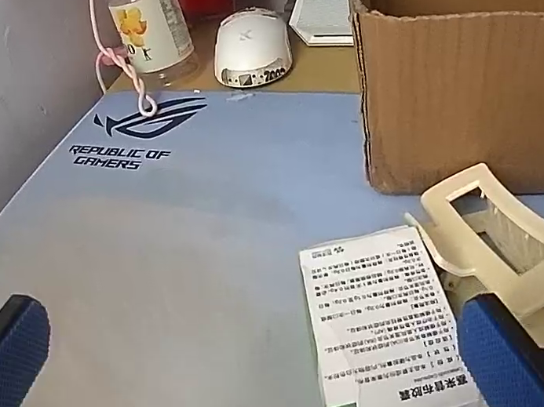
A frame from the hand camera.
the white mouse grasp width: 2.4 inches
